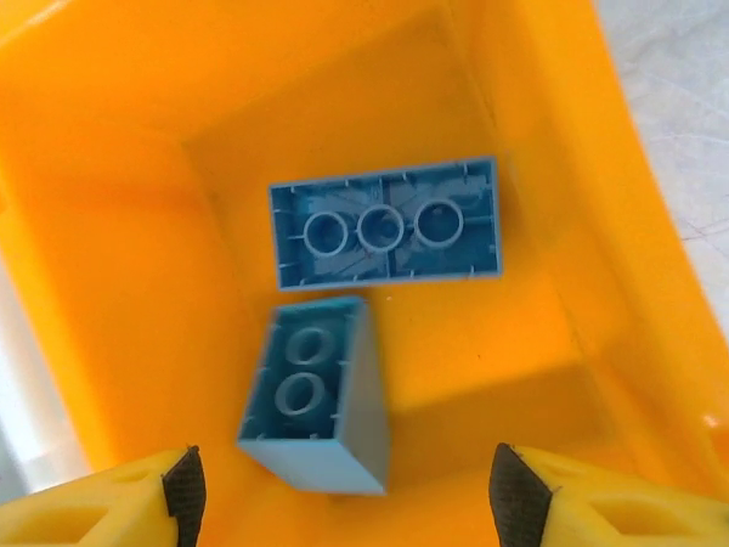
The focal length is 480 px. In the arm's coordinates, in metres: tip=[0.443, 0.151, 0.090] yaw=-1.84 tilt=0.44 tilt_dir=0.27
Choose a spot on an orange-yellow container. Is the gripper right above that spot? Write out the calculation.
Orange-yellow container: pixel (102, 243)
Where the gripper would land: (394, 381)
Gap right in the picture ~ -0.065 m
Gap up in the picture ~ 0.046 m
Picture right, in the arm's axes = (cos(yaw), sin(yaw)) = (cos(-1.84), sin(-1.84)) = (-0.266, -0.964)
Picture up, in the arm's axes = (-sin(yaw), cos(yaw)) = (0.964, -0.266)
Move = gap right * picture right + gap up * picture up = -0.065 * (-0.266, -0.964) + 0.046 * (0.964, -0.266) = (0.062, 0.050) m
Goal = tip + move = (0.443, 0.151) + (0.062, 0.050) = (0.505, 0.201) m
Distance to move = sqrt(0.062**2 + 0.050**2) = 0.080 m
Lined up (within 0.02 m)? 0.080 >= 0.02, so no
